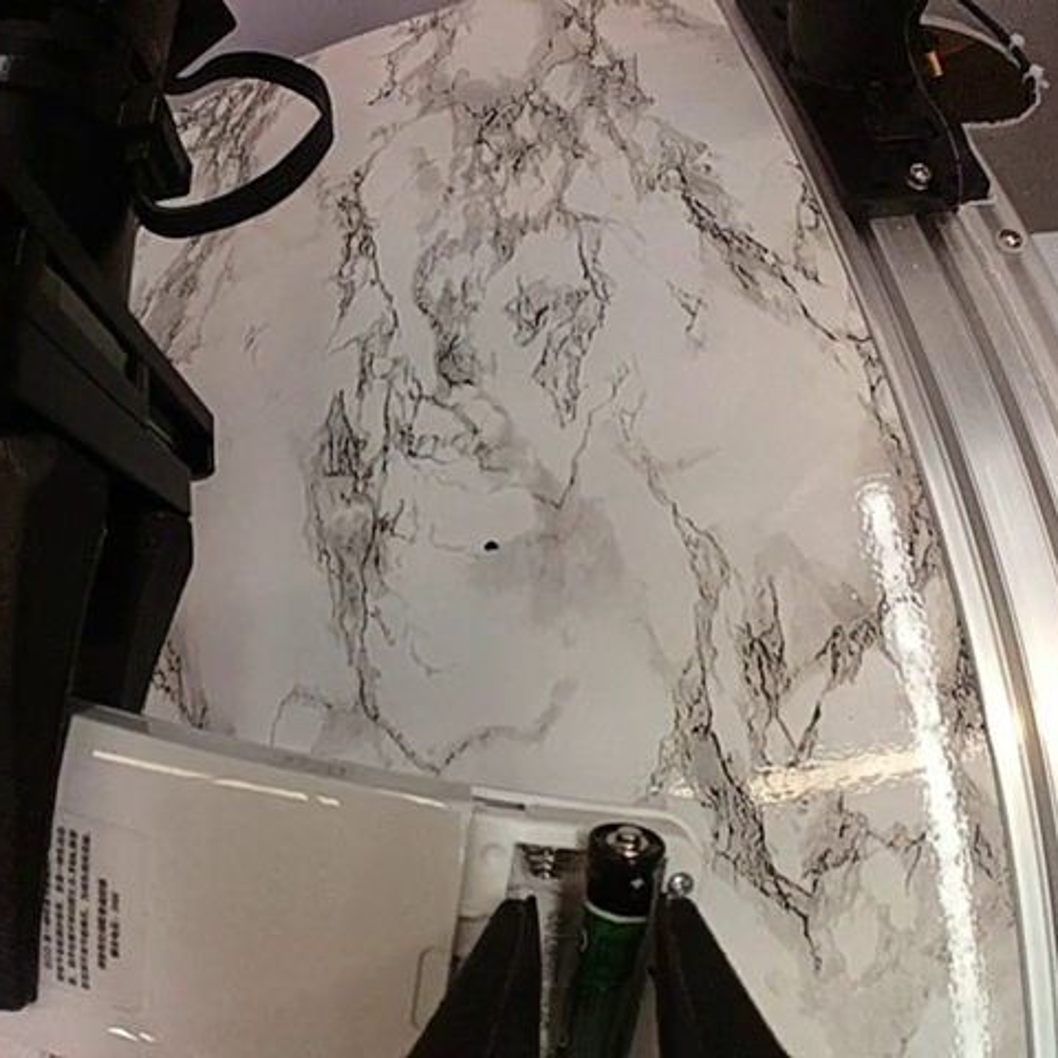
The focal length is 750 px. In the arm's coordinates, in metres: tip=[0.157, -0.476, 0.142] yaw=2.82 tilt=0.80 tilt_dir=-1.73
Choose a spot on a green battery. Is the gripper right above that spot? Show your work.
Green battery: pixel (627, 854)
Where the gripper would land: (596, 931)
Offset right in the picture: about 0.006 m
Offset up in the picture: about 0.011 m
Picture right, in the arm's axes = (cos(yaw), sin(yaw)) = (cos(2.82), sin(2.82)) = (-0.949, 0.316)
Picture up, in the arm's axes = (-sin(yaw), cos(yaw)) = (-0.316, -0.949)
Move = offset right * picture right + offset up * picture up = 0.006 * (-0.949, 0.316) + 0.011 * (-0.316, -0.949) = (-0.009, -0.009) m
New position = tip + move = (0.157, -0.476) + (-0.009, -0.009) = (0.148, -0.485) m
Distance to move = sqrt((-0.009)^2 + (-0.009)^2) = 0.013 m
Lined up (within 0.02 m)? 0.013 < 0.02, so yes
